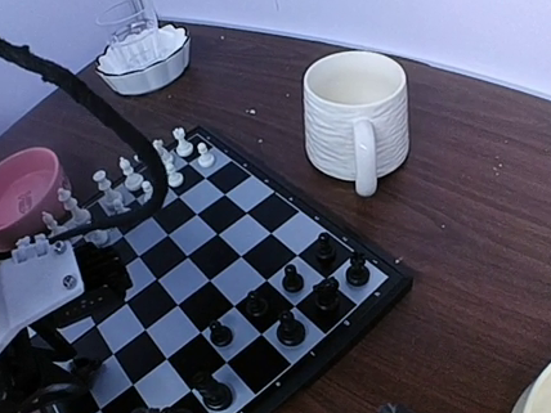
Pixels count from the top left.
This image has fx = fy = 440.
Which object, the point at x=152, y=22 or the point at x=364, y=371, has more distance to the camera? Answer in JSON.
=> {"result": "point at x=152, y=22"}
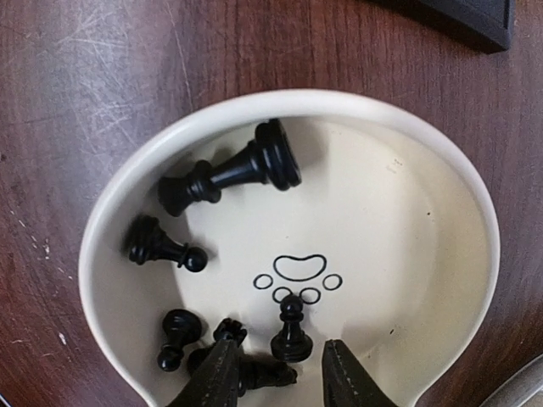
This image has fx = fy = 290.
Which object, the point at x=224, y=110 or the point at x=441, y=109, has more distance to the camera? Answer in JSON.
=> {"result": "point at x=441, y=109"}
